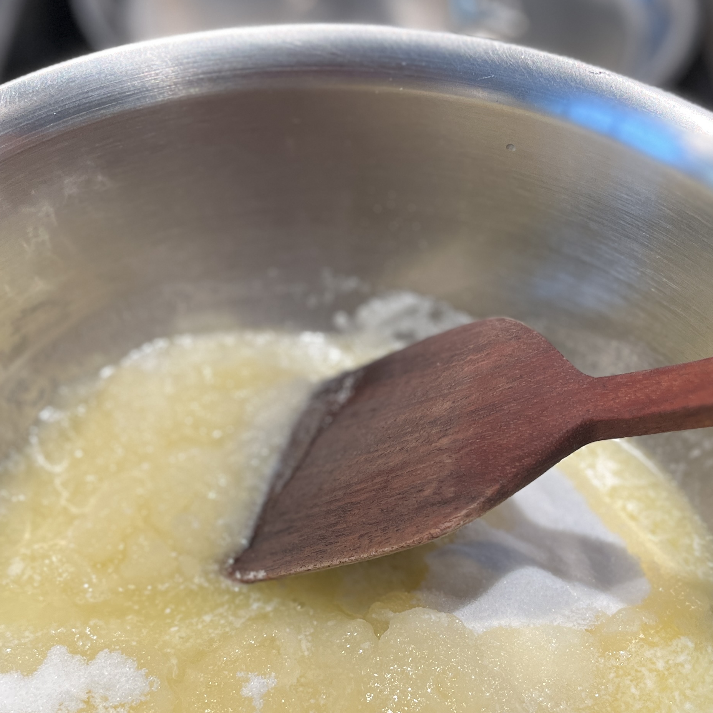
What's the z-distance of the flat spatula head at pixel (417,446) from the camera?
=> 28.0 cm
